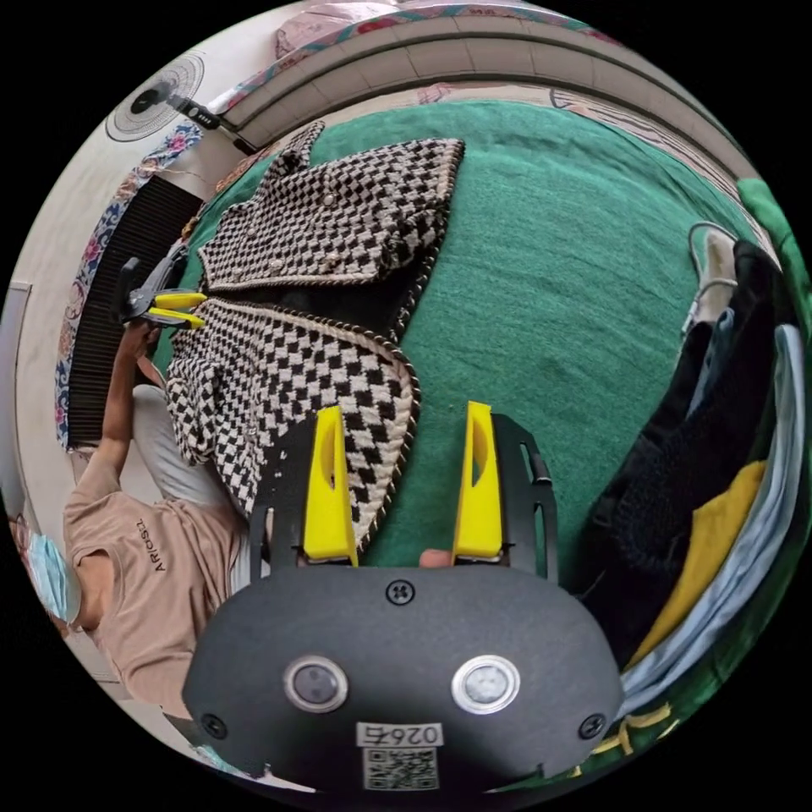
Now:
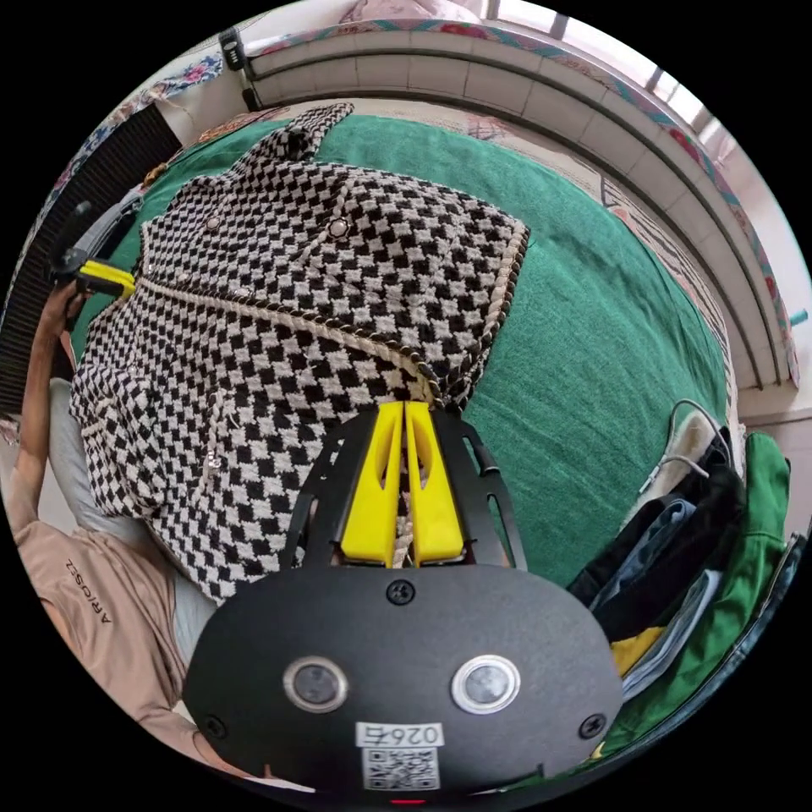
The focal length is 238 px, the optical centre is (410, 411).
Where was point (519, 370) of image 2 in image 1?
[479, 230]
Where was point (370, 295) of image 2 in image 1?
[354, 226]
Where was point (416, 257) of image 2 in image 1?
[377, 190]
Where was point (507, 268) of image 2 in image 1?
[446, 170]
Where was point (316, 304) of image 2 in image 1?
[322, 246]
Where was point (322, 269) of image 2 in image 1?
[323, 226]
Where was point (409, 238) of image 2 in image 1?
[371, 182]
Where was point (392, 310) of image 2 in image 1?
[369, 227]
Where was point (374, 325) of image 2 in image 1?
[357, 239]
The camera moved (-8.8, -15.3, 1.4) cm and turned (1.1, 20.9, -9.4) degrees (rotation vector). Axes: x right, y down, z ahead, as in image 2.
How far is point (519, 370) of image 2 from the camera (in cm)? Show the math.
Match in image 1: (479, 230)
Lens distortion: too large to triangulate
Estimated depth ≈ 23.4 cm
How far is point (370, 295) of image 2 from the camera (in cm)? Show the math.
Match in image 1: (354, 226)
Lens distortion: too large to triangulate
Estimated depth ≈ 22.5 cm
